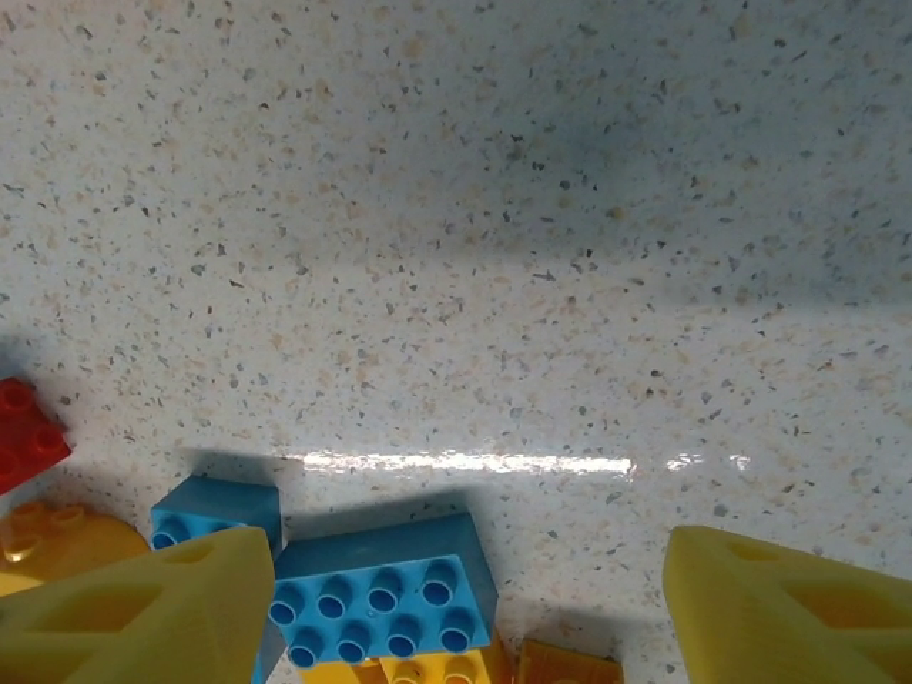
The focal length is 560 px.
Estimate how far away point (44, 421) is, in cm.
18.2
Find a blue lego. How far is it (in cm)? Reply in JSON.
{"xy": [403, 590], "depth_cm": 15.6}
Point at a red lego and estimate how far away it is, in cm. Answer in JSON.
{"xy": [33, 445], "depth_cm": 17.5}
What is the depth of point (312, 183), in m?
0.145
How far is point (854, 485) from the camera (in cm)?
14.3
